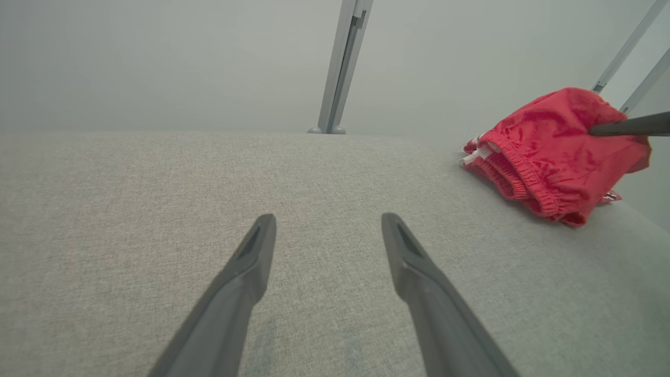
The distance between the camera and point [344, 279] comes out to 18.0 cm.
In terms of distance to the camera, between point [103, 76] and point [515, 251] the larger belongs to point [103, 76].
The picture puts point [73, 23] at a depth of 40.9 cm.
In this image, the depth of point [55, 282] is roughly 13.9 cm.
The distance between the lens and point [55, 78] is 44.0 cm.
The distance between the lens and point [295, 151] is 31.8 cm.
